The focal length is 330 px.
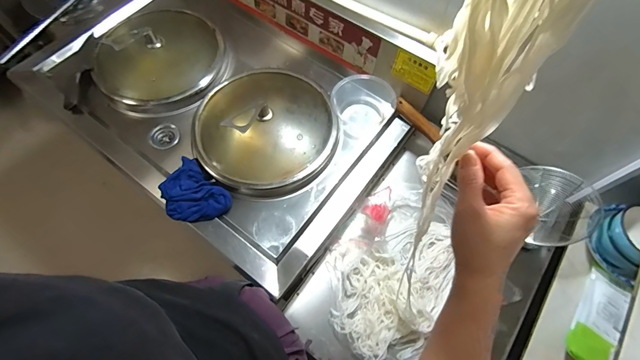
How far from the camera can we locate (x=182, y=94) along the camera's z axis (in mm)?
784

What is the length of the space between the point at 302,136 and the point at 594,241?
0.65 meters

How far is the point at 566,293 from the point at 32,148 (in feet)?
6.63

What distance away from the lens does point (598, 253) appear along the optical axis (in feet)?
2.26

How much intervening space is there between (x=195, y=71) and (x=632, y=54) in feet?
3.19

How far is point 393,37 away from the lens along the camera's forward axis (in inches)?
27.08

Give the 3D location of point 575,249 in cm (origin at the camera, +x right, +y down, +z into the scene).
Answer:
(55.1, 14.9, 71.1)

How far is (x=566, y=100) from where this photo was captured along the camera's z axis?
79.7 centimetres

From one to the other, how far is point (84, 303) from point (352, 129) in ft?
2.10

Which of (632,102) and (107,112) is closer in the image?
(632,102)

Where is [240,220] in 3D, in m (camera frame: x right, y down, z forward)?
(-0.166, 0.084, 0.684)

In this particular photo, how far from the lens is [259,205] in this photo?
70.1 cm

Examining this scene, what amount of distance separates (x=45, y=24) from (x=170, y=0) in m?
0.36

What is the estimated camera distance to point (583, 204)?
2.496 ft

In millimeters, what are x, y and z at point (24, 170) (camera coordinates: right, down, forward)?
(-1333, -42, 1490)

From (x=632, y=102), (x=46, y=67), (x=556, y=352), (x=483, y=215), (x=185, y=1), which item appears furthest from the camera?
(x=185, y=1)

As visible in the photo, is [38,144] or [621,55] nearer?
[621,55]

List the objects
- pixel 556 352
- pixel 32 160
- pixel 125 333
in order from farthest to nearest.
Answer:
pixel 32 160
pixel 556 352
pixel 125 333

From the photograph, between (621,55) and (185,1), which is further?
(185,1)

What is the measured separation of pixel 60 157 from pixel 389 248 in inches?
61.26

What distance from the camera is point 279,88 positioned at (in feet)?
2.59

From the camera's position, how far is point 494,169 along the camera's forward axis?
29.8 centimetres

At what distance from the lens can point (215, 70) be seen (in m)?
0.82
